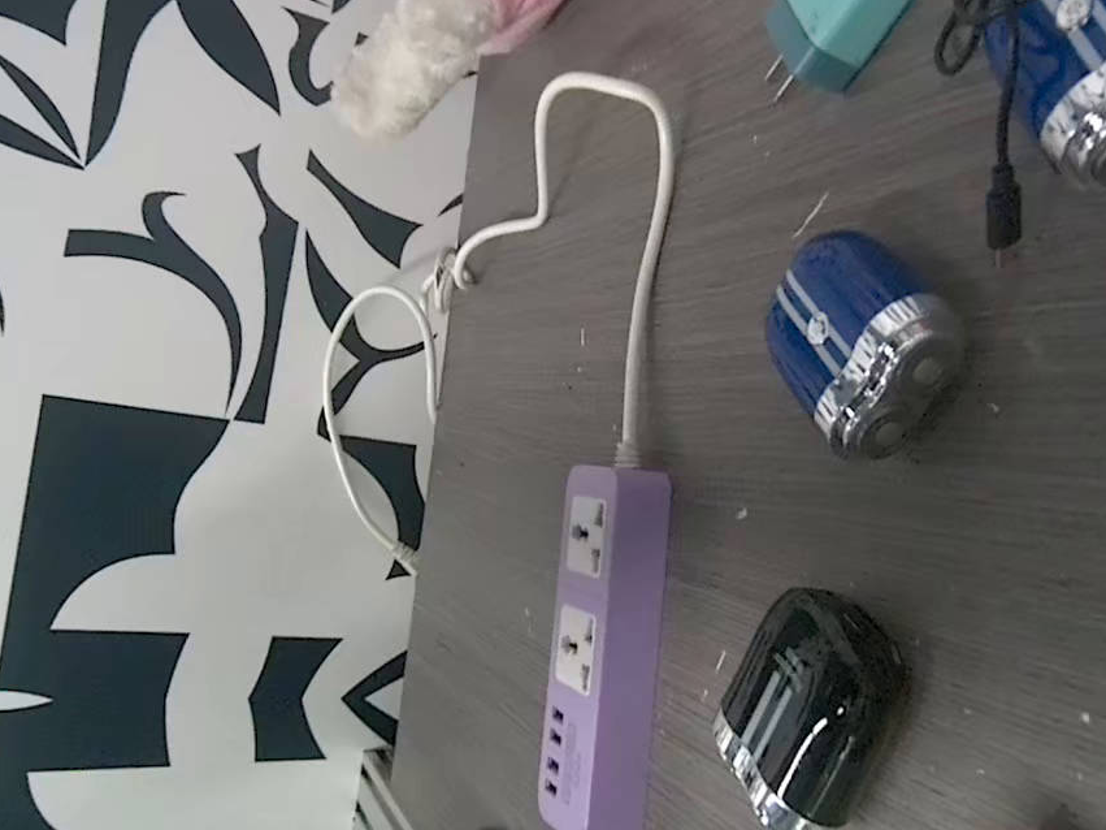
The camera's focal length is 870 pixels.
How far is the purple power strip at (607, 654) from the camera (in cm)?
43.9
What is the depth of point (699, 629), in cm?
38.7
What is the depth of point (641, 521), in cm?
40.9
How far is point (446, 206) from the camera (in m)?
0.814
